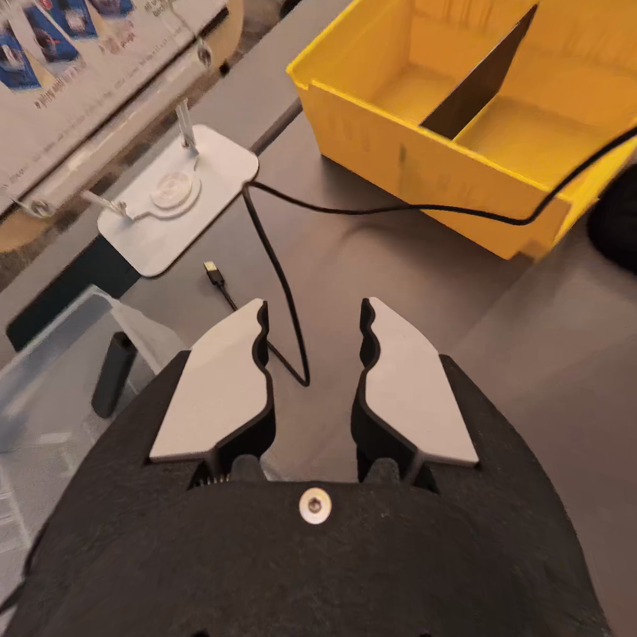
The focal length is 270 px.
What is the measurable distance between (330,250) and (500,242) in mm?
169

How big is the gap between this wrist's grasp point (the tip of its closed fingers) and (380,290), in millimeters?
161

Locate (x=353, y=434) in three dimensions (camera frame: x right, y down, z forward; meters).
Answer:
(0.010, 0.035, 0.080)

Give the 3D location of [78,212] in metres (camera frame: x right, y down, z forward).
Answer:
(-1.365, -0.602, 1.518)

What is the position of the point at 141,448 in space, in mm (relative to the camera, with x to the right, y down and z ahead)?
(-41, 30, 62)

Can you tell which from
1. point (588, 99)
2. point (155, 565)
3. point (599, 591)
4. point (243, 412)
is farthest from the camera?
point (588, 99)

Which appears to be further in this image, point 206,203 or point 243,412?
point 206,203

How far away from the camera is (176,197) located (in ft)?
1.21

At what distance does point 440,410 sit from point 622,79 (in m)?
0.40

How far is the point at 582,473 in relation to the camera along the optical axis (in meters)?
0.21

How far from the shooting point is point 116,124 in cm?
23.0

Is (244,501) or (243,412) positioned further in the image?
(243,412)

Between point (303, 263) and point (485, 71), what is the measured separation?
0.26m

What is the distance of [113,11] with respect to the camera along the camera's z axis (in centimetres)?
20.3

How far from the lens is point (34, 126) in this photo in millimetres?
204

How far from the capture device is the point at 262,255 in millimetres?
329

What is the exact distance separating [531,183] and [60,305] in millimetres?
541

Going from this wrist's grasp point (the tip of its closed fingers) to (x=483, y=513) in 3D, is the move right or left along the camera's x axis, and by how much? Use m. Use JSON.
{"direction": "right", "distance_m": 0.033}

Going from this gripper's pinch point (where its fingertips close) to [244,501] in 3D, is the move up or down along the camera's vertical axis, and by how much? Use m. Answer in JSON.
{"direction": "down", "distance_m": 0.043}

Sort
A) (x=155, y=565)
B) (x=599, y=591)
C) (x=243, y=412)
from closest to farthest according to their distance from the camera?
(x=155, y=565)
(x=243, y=412)
(x=599, y=591)

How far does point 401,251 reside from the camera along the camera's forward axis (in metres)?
0.30

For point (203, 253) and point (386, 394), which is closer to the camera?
point (386, 394)

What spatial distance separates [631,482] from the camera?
0.672 feet

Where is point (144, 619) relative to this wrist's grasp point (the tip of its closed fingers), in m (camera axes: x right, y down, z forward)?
(-0.023, 0.050, -0.107)

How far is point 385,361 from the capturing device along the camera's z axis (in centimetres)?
8.9

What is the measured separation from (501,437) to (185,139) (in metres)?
0.47

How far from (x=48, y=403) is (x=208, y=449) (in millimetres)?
326
